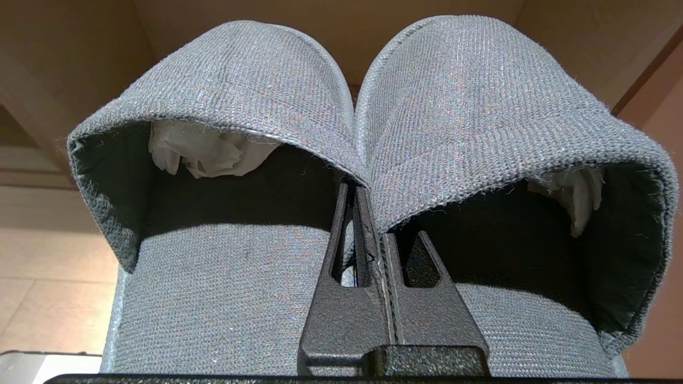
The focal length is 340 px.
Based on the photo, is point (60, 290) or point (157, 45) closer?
point (60, 290)

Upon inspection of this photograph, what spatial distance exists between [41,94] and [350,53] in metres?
0.804

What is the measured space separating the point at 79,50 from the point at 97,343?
687 millimetres

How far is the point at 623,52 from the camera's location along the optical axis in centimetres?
62.7

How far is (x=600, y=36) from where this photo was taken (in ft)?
2.220

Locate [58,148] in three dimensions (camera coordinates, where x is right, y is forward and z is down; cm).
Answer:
(-64.9, 78.1, -11.0)

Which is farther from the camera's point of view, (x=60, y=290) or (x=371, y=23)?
(x=371, y=23)

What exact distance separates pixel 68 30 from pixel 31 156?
0.329 metres

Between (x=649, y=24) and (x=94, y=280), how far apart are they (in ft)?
3.880

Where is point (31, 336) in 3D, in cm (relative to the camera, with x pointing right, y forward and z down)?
(-62.5, 69.1, 28.2)

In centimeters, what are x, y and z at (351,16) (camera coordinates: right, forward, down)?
(2.6, 100.5, -52.8)

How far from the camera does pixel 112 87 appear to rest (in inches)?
37.47

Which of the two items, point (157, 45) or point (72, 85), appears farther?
point (157, 45)

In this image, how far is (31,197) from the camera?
2.901ft

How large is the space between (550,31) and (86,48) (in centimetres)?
114.6

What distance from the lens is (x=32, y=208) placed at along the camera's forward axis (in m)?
0.865

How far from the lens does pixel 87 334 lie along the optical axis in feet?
2.266

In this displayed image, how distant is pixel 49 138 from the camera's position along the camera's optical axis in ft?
2.484

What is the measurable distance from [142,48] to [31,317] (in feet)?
2.663

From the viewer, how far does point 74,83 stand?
2.692 feet

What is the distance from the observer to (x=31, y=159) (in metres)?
0.858
